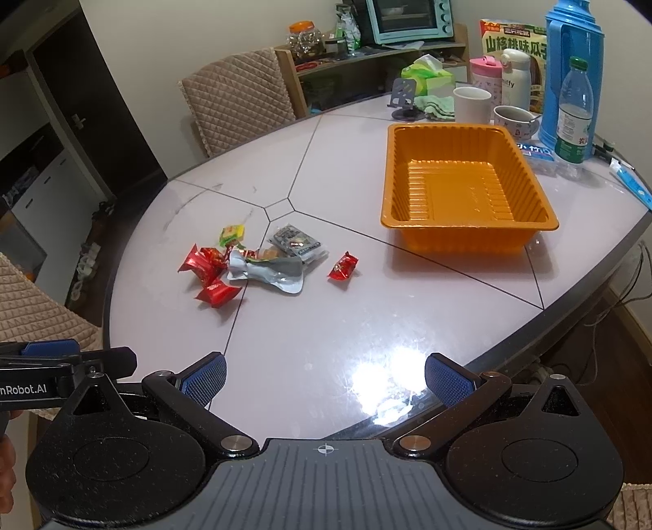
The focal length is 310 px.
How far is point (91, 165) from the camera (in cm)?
232.6
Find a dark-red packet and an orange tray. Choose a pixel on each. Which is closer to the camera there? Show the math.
Dark-red packet: pixel (345, 267), depth ≈ 37.4 cm
Orange tray: pixel (460, 186), depth ≈ 44.4 cm
Comparison: 37.4 < 44.4
Closer: dark-red packet
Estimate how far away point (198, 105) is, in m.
1.075
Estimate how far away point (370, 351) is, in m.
0.319
